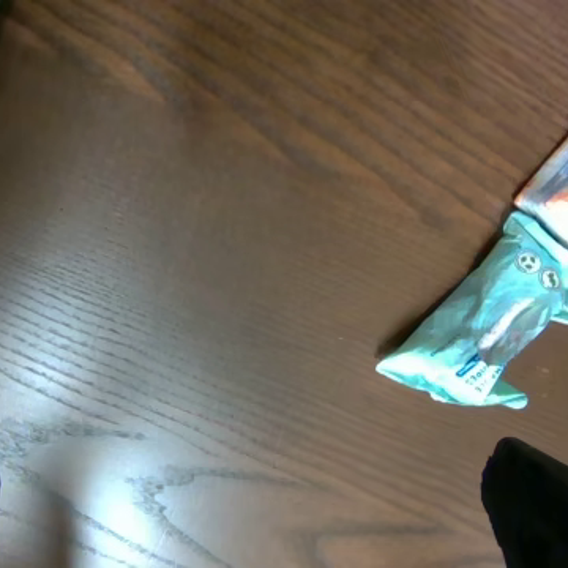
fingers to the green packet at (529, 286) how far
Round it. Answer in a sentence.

From the end effector fingertips to the green packet it is 25 cm.

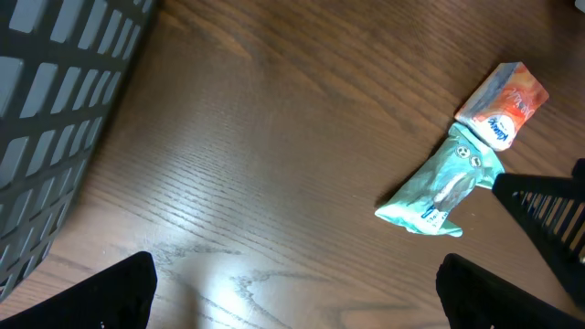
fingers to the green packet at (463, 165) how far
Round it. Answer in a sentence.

From the end effector fingertips to the green packet at (463, 165) it is 25 cm.

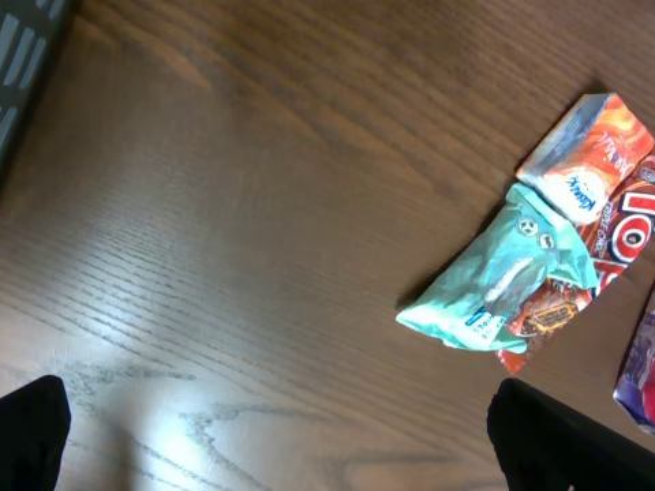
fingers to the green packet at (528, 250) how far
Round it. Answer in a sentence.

From the end effector fingertips to the green packet it is 25 cm.

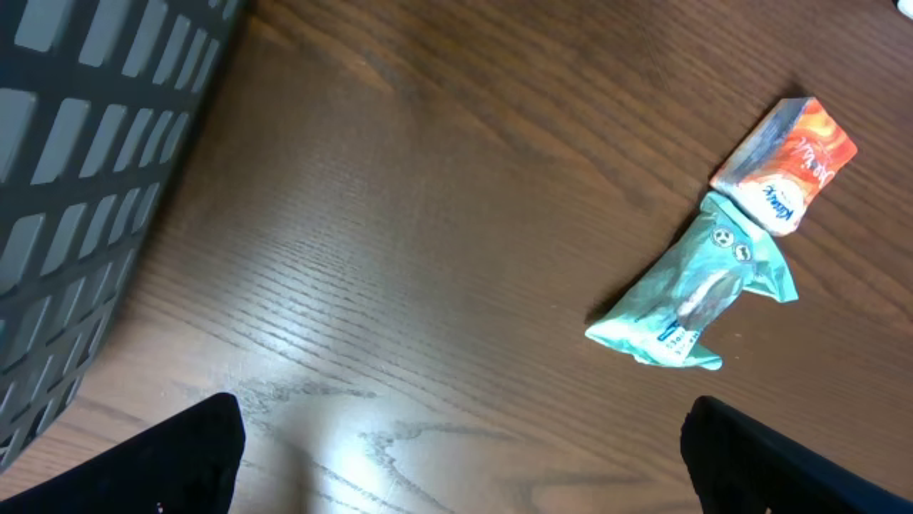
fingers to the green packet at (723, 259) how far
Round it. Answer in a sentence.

From the end effector fingertips to the green packet at (723, 259) it is 25 cm.

